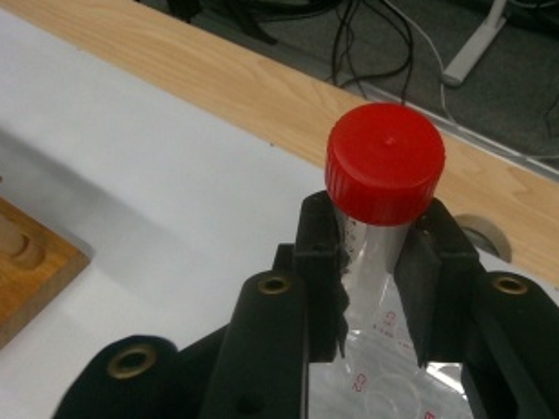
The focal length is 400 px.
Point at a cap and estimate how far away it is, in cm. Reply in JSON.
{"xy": [385, 162], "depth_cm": 5.6}
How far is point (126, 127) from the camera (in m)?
0.282
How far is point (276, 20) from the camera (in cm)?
142.2
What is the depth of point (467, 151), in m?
0.310
